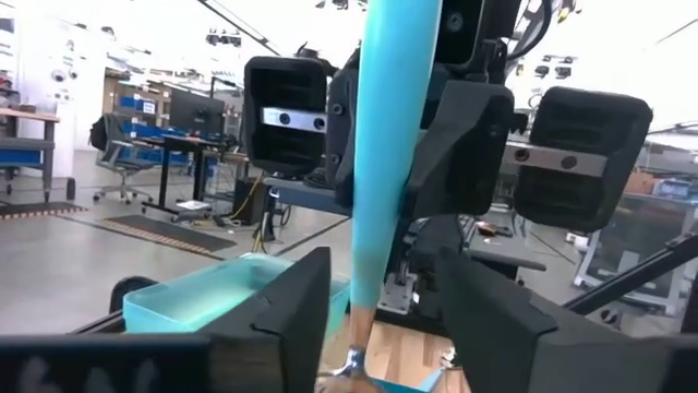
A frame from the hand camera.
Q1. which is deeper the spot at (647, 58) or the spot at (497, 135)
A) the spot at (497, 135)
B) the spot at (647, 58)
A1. B

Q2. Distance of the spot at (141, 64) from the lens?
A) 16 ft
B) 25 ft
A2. A

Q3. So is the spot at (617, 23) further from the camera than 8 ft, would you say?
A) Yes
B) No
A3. A

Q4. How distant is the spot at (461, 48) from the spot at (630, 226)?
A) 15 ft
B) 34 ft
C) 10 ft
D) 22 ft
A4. C

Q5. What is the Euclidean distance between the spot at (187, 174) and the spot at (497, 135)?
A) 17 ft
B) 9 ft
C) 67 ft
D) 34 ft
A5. A

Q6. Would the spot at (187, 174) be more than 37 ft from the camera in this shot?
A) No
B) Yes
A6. A

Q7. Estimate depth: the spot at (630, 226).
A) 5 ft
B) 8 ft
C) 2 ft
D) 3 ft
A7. B

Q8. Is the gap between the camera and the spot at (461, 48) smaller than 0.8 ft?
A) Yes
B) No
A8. A

